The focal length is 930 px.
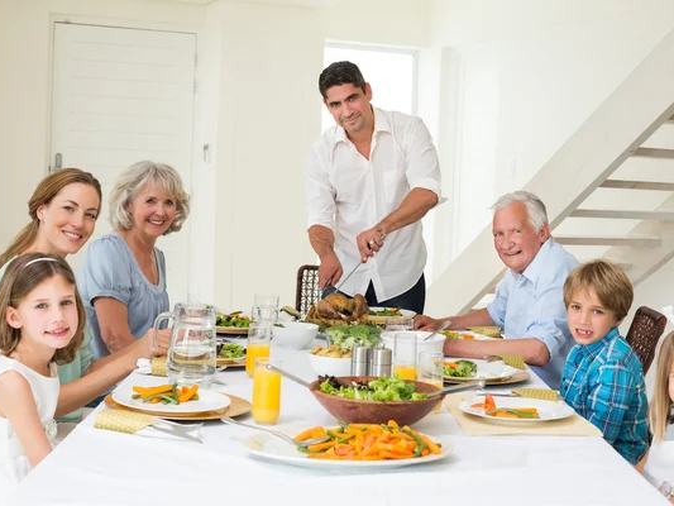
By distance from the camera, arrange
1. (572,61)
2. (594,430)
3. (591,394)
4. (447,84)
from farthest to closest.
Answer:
(447,84)
(572,61)
(591,394)
(594,430)

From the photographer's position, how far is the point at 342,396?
5.36 feet

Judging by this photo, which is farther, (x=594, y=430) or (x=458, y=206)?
(x=458, y=206)

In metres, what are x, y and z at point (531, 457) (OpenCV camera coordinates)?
(0.33, 0.34, 1.57)

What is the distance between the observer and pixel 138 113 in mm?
6916

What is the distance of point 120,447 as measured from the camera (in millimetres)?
1565

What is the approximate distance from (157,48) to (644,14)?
3431 mm

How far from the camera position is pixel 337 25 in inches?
294

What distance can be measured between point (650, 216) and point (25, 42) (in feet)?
14.7

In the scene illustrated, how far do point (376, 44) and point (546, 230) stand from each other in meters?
4.85

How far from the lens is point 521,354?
256 cm

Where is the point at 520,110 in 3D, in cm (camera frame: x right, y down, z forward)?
(133, -103, 675)

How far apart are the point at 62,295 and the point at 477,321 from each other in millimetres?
1751

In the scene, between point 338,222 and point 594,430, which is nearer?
point 594,430

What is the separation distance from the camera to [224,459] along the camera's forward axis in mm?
1504

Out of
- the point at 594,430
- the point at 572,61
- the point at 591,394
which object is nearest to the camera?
the point at 594,430

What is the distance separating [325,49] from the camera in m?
7.83

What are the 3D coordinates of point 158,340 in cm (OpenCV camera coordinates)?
(-44, 21, 228)

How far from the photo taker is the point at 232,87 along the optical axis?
6620 mm

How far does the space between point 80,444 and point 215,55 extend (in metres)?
5.40

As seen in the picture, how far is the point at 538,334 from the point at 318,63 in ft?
14.6

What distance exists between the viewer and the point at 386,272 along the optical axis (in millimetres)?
3823
